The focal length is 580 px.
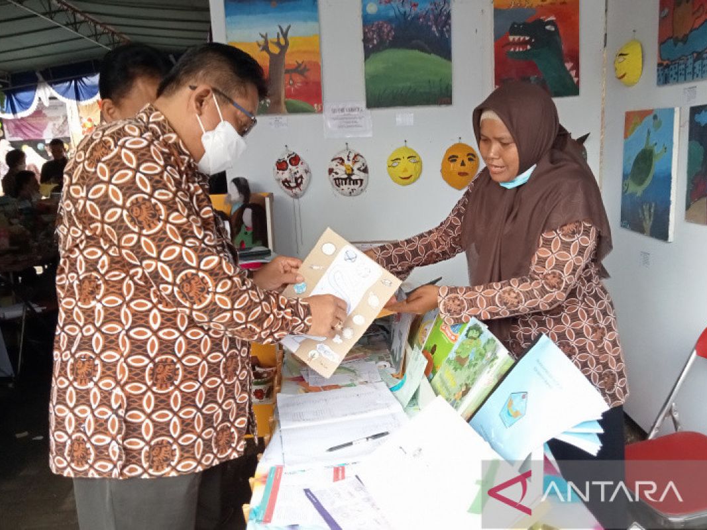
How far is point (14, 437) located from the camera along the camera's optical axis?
3.50m

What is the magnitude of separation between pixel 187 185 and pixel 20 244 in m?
4.02

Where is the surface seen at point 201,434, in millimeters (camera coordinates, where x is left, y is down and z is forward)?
(356, 397, 1355)

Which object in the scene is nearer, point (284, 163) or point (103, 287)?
point (103, 287)

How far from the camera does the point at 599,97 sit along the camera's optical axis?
11.0 feet

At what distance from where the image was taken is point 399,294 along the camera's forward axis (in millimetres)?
2078

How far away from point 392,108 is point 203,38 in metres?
5.90

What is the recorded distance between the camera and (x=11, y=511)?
278cm

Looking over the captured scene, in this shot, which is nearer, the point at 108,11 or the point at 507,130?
the point at 507,130

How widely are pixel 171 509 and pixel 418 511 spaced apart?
63cm

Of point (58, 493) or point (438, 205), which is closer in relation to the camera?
point (58, 493)

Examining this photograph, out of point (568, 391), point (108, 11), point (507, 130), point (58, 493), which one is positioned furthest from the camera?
point (108, 11)

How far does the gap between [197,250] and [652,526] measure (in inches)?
45.3

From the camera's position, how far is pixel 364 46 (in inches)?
129

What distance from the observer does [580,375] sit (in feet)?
3.50

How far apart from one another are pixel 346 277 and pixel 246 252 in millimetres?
1422

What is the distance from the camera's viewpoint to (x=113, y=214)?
1.17 meters

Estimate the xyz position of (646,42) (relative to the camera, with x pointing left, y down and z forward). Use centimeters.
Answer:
(-146, -111, 287)

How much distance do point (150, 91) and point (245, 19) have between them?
5.41ft

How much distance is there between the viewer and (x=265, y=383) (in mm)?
2098

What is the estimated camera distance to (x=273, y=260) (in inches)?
69.7

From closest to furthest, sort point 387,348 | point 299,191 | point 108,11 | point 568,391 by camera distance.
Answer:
1. point 568,391
2. point 387,348
3. point 299,191
4. point 108,11

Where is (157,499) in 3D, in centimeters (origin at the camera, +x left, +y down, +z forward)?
(47, 56, 138)
